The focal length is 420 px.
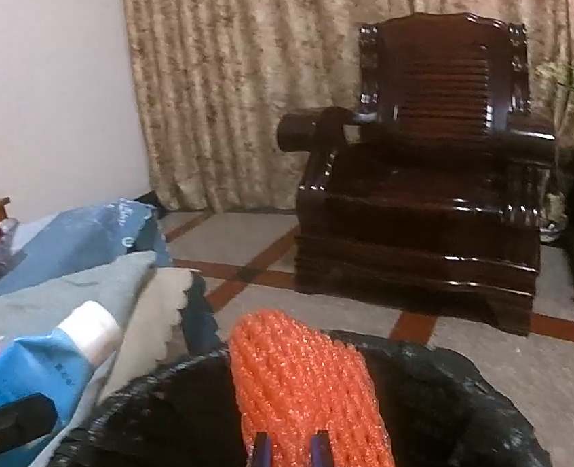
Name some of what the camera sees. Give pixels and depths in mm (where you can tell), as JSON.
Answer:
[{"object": "tube", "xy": [46, 370], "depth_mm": 157}, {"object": "bin", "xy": [514, 418], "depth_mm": 225}, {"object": "orange foam net", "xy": [304, 391]}]

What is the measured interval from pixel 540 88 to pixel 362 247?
3.656 ft

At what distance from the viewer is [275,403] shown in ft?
0.418

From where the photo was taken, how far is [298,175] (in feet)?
7.641

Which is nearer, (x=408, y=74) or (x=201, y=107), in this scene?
(x=408, y=74)

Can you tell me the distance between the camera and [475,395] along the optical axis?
25.2 cm

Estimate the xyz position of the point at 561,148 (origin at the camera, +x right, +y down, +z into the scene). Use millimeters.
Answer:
(1128, -429, 1465)

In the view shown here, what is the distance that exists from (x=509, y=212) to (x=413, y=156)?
2.229 feet

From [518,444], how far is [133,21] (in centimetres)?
297.3

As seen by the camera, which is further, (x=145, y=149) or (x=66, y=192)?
(x=145, y=149)

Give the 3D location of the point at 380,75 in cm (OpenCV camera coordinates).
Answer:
(39.2, -70.1, 169.2)

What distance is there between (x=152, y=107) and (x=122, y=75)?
1.047 ft

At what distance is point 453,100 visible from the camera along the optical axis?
1.567 metres

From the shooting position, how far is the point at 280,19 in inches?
80.24

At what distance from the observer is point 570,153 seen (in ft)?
4.734

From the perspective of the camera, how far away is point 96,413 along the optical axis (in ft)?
0.937

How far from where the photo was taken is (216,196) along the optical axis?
2.600 metres

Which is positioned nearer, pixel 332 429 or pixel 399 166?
pixel 332 429
